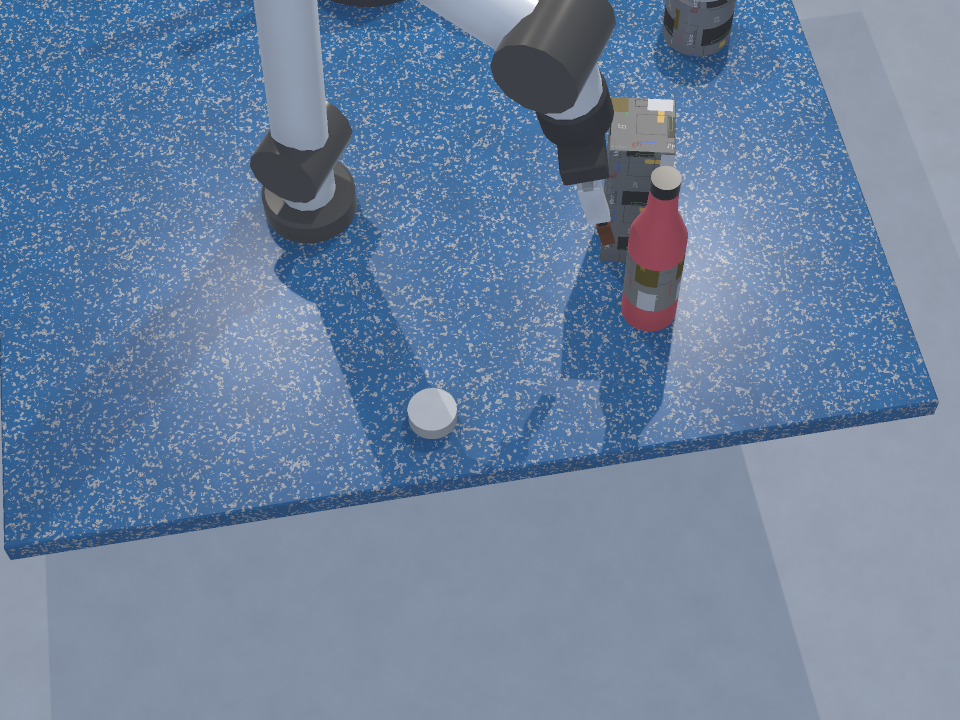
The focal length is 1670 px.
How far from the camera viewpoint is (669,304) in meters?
1.775

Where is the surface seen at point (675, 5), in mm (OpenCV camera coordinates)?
(229, -416, 1958)

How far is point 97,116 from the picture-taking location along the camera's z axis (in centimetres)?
197.8

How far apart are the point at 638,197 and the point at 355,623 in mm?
958

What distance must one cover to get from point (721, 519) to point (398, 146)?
2.926 ft

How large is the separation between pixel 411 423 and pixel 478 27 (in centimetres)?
47.7

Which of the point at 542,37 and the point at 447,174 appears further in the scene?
the point at 447,174

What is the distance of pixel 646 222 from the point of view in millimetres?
1675

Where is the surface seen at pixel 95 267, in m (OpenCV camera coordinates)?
(-0.429, -0.103, 1.863)

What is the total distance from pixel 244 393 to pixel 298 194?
224 millimetres

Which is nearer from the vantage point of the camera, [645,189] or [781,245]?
[645,189]

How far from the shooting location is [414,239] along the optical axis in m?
1.878

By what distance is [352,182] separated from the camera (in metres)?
1.880

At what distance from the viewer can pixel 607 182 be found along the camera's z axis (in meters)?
1.737

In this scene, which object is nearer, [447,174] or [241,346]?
[241,346]

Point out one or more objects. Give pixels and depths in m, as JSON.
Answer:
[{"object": "bottle", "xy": [655, 255], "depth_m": 1.691}, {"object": "box", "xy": [634, 162], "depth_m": 1.706}]

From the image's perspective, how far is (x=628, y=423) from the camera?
1.750 metres

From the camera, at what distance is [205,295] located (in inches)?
72.50
